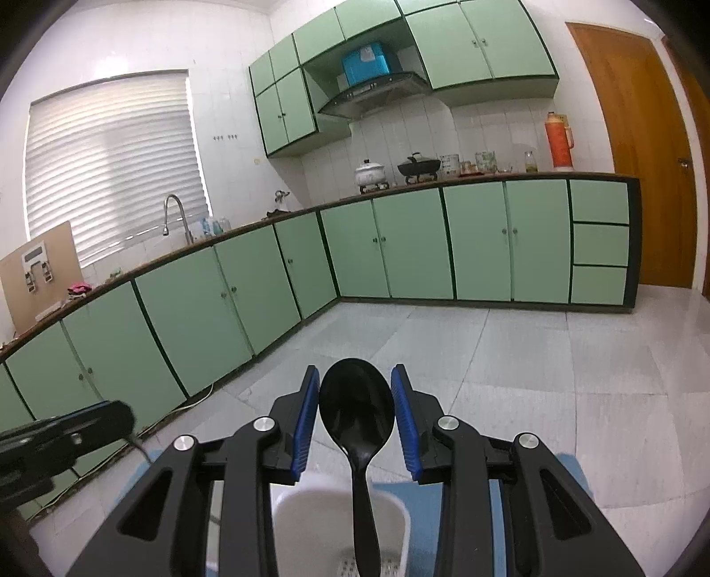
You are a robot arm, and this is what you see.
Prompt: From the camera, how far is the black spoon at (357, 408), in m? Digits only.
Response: 0.11

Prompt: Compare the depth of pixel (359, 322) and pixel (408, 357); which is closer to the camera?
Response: pixel (408, 357)

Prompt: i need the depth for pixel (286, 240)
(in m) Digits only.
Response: 1.73

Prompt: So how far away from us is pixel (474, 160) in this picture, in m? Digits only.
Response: 1.64

